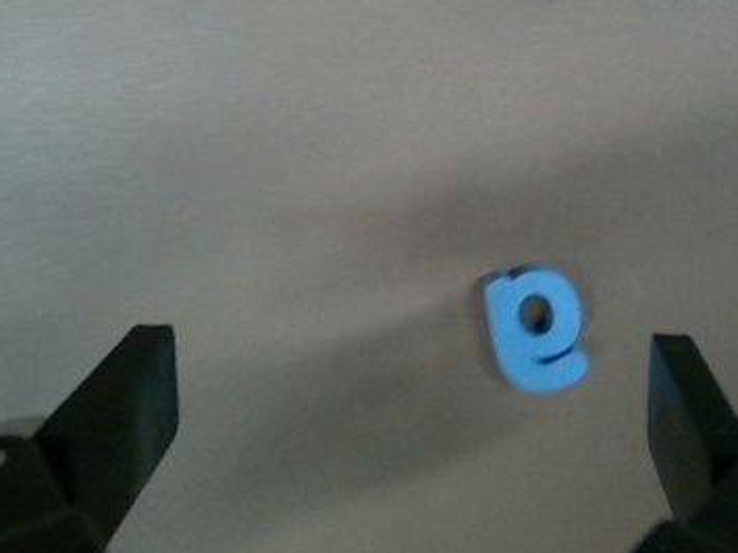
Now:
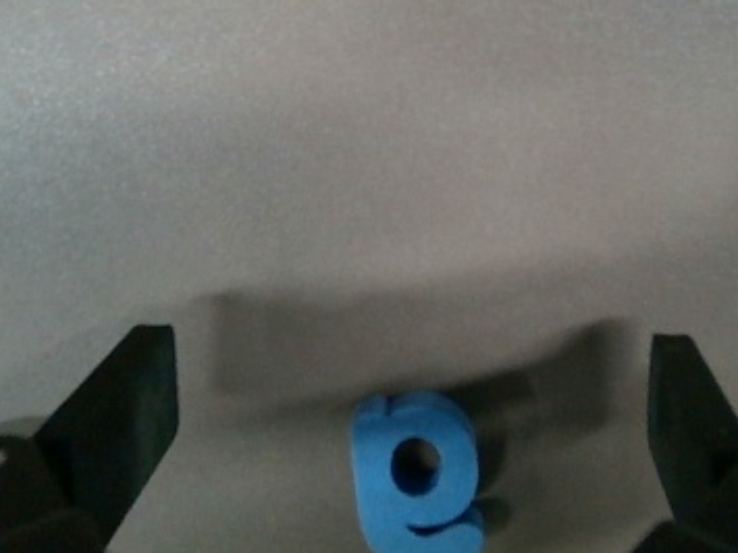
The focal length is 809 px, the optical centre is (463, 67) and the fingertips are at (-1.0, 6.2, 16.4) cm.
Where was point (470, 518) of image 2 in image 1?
[577, 349]
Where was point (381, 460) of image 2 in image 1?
[510, 313]
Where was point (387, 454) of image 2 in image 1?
[514, 308]
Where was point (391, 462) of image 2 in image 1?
[517, 314]
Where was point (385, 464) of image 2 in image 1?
[513, 316]
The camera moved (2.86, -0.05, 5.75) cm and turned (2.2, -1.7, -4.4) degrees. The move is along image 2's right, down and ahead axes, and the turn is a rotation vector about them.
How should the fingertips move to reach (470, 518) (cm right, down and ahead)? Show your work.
Same point in image 1: (577, 349)
Lens distortion: small
Without the rotation = (577, 349) rotated by (-2.2, 1.7, 4.4) degrees = (580, 395)
Shift in y = 395 - 518 = -123 px
Pixels from centre = 395 - 67 = 328 px
Depth = (focal length · move down - pixels from centre · move ahead) / shift = (809 · (-0.05) - 328 · 5.75) / (-123) = (-40.45 - 1886) / (-123) = -1926.45 / (-123) = 15.7 cm
Right of the camera ≈ 0.1 cm
Down from the camera ≈ 8.9 cm
From the fingertips = (right, down, depth) - fingertips = (0.1, 8.9, 15.7) - (-1.0, 6.2, 16.4) = (1.1, 2.7, -0.7) cm
Would closing now pinch that exact spot? no
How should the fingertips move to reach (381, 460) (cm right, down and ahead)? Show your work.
Same point in image 1: (510, 313)
Lens distortion: small
Without the rotation = (510, 313) rotated by (-2.2, 1.7, 4.4) degrees = (514, 352)
Shift in x = 514 - 381 = 133 px
Pixels from centre = 514 - 463 = 51 px
Depth = (focal length · move right - pixels from centre · move ahead) / shift = (809 · 2.86 - 51 · 5.75) / 133 = (2313.74 - 293.25) / 133 = 2020.49 / 133 = 15.2 cm
Right of the camera = (x - centre x) · depth / focal length = (381 - 463) · 15.2 / 809 = -1.5 cm
Down from the camera = (y - centre y) · depth / focal length = (460 - 67) · 15.2 / 809 = 7.4 cm
From the fingertips = (right, down, depth) - fingertips = (-1.5, 7.4, 15.2) - (-1.0, 6.2, 16.4) = (-0.5, 1.2, -1.2) cm
Would closing now pinch that exact spot? maybe
